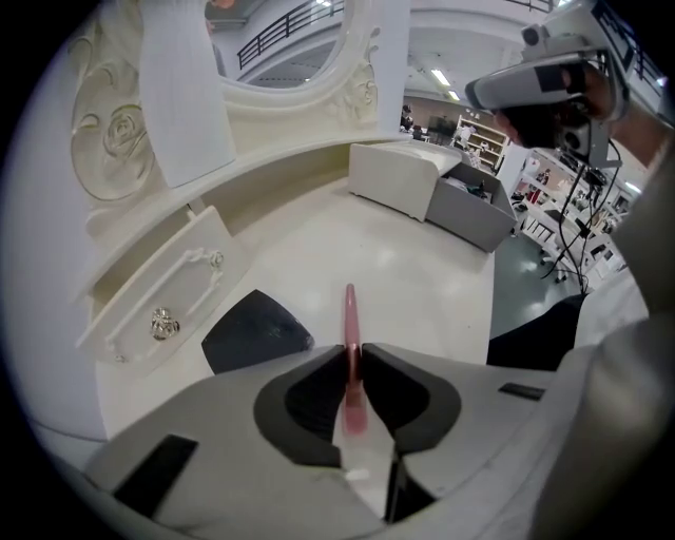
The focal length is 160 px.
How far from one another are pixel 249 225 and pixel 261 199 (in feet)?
0.261

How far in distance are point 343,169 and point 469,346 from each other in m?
0.421

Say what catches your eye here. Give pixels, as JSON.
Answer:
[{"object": "slim pink makeup stick", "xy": [350, 316]}]

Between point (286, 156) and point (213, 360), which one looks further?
point (286, 156)

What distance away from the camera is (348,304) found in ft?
0.418

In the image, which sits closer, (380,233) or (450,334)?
(450,334)

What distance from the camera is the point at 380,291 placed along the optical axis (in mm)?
144

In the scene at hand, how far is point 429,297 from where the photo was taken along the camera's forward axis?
0.139 metres

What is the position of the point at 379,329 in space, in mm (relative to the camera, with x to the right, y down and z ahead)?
(27, 51, 121)

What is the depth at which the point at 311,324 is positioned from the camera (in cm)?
12.3

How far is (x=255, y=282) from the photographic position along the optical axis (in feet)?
0.486

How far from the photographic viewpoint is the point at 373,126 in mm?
400

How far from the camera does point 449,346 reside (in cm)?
10.9

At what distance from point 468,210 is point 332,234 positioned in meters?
0.175

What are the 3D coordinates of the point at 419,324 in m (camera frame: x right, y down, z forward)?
(0.062, 0.049, 0.123)

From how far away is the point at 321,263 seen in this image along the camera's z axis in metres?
0.165

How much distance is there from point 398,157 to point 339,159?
23.2 centimetres

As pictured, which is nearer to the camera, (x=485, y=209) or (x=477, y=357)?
(x=477, y=357)
